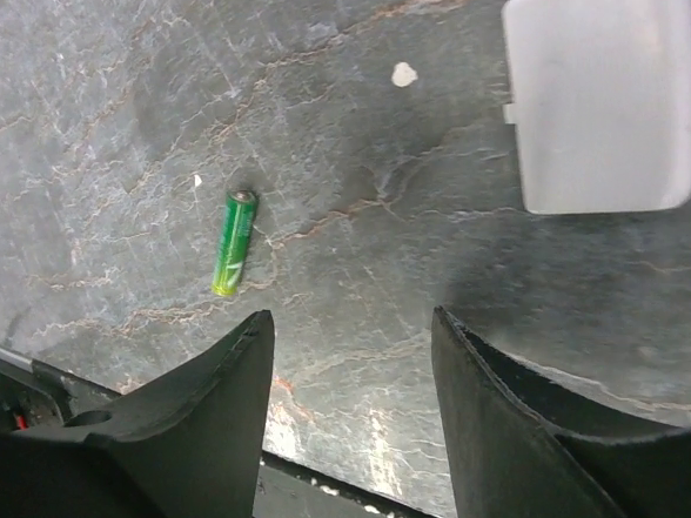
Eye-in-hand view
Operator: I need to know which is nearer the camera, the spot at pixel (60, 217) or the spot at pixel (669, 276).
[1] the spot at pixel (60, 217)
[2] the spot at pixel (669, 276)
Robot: 2
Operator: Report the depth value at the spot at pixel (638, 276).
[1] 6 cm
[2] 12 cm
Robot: 2
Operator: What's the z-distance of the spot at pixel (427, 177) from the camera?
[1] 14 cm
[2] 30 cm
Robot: 1
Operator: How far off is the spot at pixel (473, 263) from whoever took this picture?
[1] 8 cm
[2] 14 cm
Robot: 2
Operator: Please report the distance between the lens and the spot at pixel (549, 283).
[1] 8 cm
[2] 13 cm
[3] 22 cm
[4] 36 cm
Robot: 2
